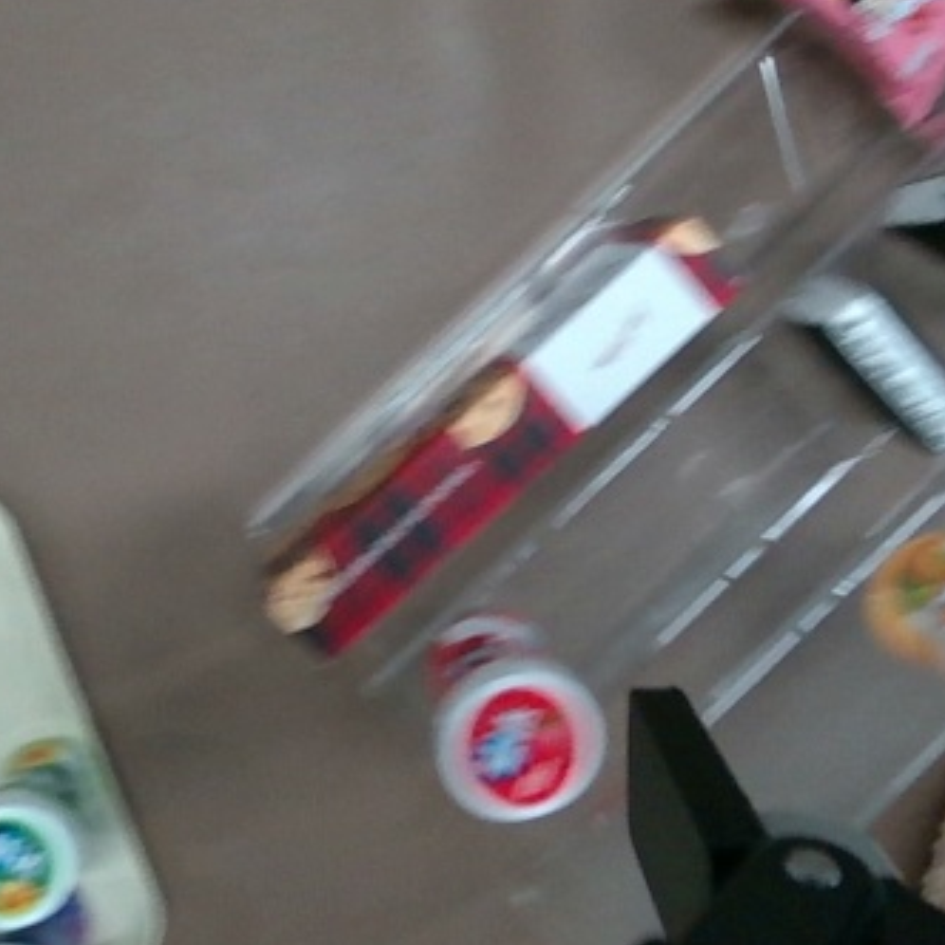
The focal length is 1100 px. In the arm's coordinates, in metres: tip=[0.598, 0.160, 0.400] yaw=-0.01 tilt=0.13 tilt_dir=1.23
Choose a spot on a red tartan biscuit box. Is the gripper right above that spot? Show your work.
Red tartan biscuit box: pixel (499, 439)
Where the gripper would land: (339, 423)
Error right in the picture ≈ 0.067 m
Error up in the picture ≈ 0.002 m
Picture right, in the arm's axes = (cos(yaw), sin(yaw)) = (cos(-0.01), sin(-0.01)) = (1.000, -0.010)
Picture up, in the arm's axes = (-sin(yaw), cos(yaw)) = (0.010, 1.000)
Move = error right · picture right + error up · picture up = 0.067 · (1.000, -0.010) + 0.002 · (0.010, 1.000) = (0.067, 0.001) m
Target = tip + move = (0.598, 0.160) + (0.067, 0.001) = (0.665, 0.161) m
Distance to move = √(0.067² + 0.001²) = 0.067 m
Lined up (within 0.02 m)? 0.067 ≥ 0.02, so no
